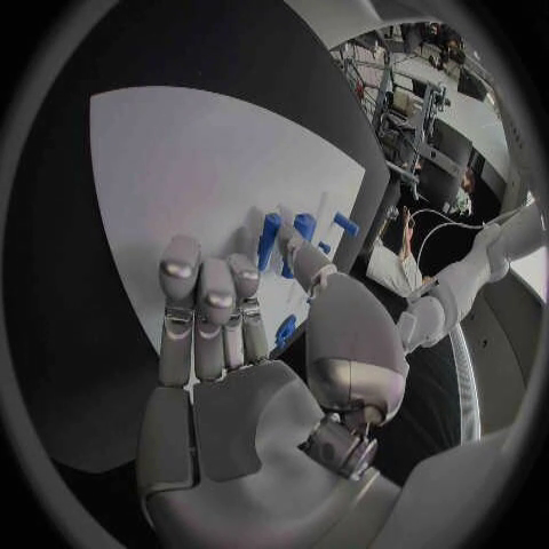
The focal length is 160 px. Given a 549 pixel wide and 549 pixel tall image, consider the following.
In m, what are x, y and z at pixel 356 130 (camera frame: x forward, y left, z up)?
(0.177, -0.133, 0.177)

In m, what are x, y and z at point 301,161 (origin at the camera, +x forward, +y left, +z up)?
(0.136, -0.031, 0.089)

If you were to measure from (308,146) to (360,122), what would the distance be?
0.147 m

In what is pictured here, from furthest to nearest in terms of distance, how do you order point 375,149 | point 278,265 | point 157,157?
point 375,149, point 278,265, point 157,157

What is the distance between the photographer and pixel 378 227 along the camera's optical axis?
1.129 metres

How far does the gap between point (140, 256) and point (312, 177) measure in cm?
17.4

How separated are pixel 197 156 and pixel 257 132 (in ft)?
0.153

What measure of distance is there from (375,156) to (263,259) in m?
0.360

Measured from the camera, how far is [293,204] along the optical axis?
6.23 inches

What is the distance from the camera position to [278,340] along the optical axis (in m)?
0.325

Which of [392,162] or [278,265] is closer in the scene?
[278,265]

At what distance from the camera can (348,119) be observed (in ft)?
0.500

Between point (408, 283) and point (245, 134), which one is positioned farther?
point (408, 283)

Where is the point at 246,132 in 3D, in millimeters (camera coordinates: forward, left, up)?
(89, 17, 79)

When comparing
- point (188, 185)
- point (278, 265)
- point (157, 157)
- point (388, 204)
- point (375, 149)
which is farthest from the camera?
point (388, 204)

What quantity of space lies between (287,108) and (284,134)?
0.019 metres

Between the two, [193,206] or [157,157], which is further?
[193,206]

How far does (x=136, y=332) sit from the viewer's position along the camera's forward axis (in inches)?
3.97

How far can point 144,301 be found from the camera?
9.4 centimetres

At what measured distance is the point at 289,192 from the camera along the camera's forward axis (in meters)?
0.146

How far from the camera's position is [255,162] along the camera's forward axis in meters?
0.106

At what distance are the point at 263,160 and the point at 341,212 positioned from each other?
203 mm

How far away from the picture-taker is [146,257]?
0.272ft
